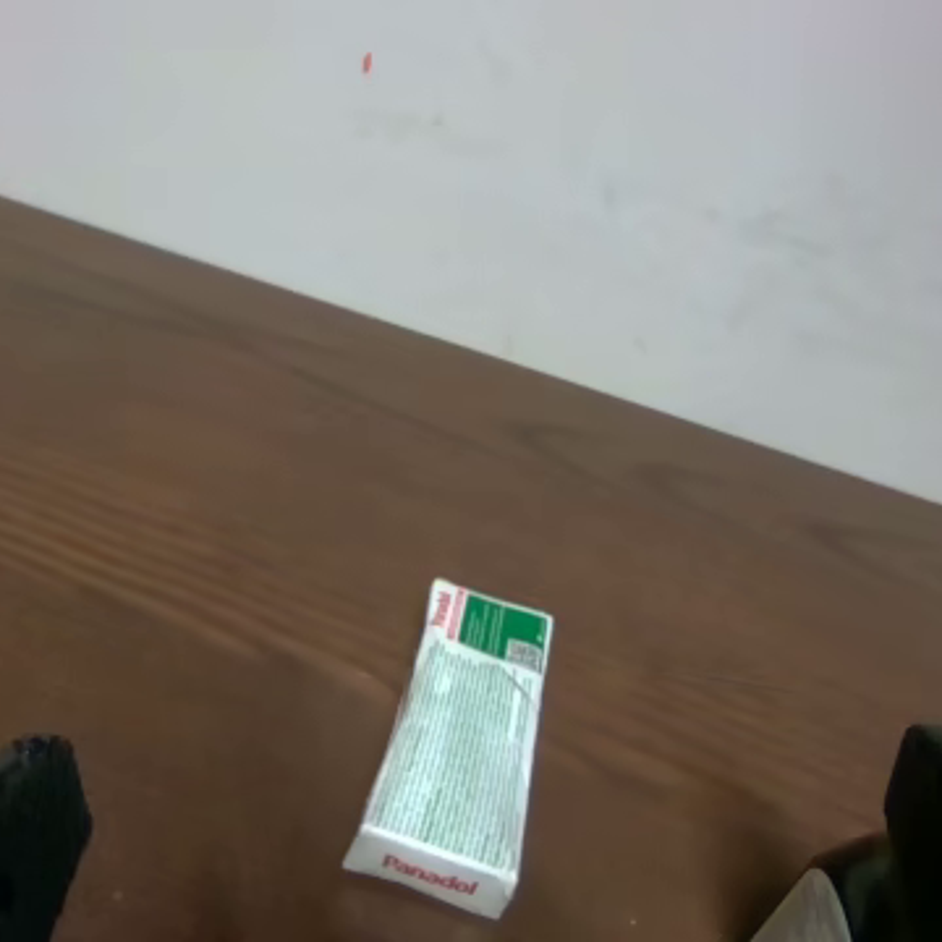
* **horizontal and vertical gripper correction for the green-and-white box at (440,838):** Left: 8 mm, then down: 135 mm.
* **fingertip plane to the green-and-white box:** 106 mm.
